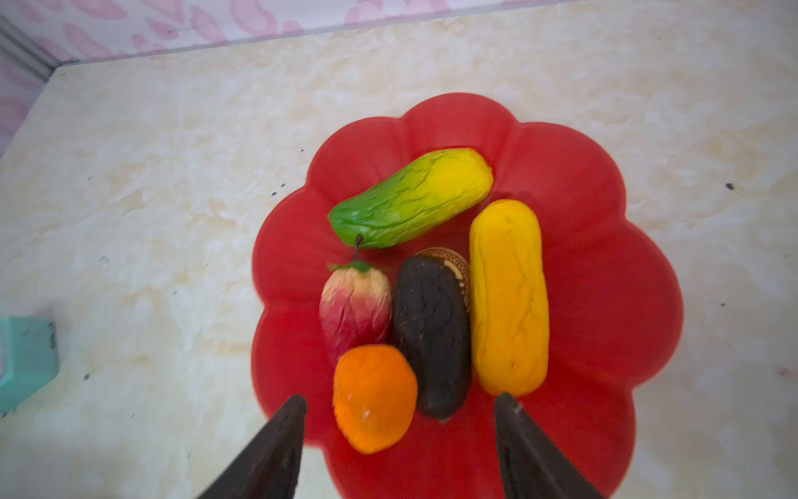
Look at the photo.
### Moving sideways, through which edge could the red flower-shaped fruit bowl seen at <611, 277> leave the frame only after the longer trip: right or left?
left

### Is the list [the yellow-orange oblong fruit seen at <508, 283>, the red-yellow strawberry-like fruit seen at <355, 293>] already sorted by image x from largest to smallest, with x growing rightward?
yes

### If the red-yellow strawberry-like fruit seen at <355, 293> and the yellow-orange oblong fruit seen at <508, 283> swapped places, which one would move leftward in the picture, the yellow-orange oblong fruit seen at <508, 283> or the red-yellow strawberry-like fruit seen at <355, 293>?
the yellow-orange oblong fruit

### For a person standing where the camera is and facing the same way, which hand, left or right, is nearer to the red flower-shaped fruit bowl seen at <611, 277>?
right

